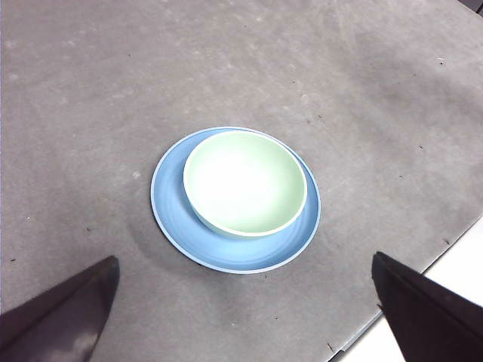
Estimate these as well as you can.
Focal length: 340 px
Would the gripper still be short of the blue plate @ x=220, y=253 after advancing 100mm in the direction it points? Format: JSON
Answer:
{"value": true}
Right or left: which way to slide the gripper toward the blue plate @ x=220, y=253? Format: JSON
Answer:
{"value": "left"}
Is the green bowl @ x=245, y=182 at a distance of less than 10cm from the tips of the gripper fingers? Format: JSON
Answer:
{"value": false}
